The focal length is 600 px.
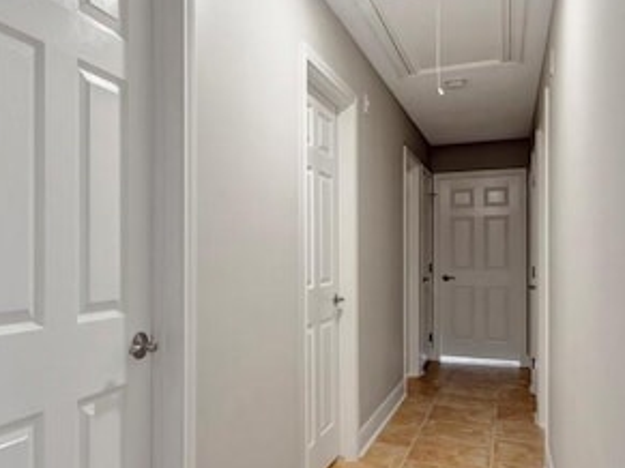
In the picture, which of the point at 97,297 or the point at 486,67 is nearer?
the point at 97,297

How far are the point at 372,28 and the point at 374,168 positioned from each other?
0.88 meters

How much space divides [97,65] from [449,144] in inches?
231

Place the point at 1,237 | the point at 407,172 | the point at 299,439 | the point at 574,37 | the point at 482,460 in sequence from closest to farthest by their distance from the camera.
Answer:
the point at 1,237
the point at 574,37
the point at 299,439
the point at 482,460
the point at 407,172

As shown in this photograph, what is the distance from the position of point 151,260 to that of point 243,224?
478mm

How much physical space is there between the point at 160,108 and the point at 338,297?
75.9 inches

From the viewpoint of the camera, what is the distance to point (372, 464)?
333 centimetres

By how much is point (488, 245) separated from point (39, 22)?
19.8 ft

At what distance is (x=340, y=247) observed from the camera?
3.37 meters

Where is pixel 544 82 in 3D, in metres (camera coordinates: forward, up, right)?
(4.10, 0.95, 1.44)

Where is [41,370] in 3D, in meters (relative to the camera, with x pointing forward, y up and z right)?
(1.19, -0.29, -0.58)

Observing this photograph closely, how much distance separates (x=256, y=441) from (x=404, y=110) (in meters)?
3.69

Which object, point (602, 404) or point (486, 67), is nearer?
point (602, 404)

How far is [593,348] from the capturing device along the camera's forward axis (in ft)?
5.55

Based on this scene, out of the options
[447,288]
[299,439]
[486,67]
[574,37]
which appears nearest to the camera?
[574,37]

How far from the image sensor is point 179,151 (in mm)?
1597

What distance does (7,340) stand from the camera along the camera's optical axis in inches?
43.2

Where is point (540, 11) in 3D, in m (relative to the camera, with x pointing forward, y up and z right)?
(3.38, 1.16, 1.16)

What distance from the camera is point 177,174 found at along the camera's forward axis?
5.24 feet

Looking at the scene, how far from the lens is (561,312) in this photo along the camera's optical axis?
271 centimetres

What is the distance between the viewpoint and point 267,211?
223 centimetres

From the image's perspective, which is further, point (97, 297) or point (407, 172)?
point (407, 172)

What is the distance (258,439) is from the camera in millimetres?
2132
